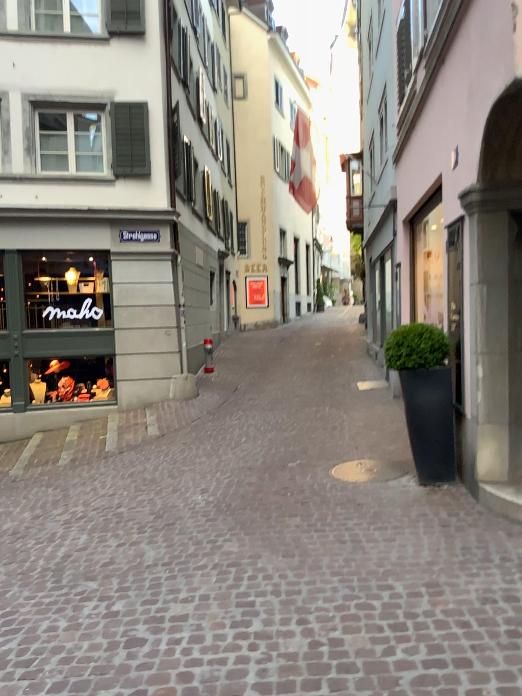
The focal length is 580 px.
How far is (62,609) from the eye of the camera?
3094 mm

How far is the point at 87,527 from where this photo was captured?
14.5 ft

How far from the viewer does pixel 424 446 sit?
4.75 meters

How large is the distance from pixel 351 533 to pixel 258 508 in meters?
0.90

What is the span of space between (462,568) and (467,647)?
78cm

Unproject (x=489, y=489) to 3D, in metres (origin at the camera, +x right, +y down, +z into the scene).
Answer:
(1.64, 1.06, 4.11)

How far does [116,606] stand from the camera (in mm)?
3047

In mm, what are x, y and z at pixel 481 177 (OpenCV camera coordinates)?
(1595, -1179, 4145)

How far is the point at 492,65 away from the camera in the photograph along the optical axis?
183 inches

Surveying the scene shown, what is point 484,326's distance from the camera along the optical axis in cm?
424

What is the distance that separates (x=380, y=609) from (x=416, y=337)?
2605 millimetres

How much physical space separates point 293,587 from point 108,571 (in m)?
1.22

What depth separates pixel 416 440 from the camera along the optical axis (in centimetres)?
475

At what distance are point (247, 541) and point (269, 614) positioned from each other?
1.01 meters

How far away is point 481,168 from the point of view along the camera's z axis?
413cm

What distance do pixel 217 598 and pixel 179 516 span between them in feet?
4.84

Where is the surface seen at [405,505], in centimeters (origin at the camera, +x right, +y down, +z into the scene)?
(106, 120, 418)

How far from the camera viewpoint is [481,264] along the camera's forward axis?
4.22 m
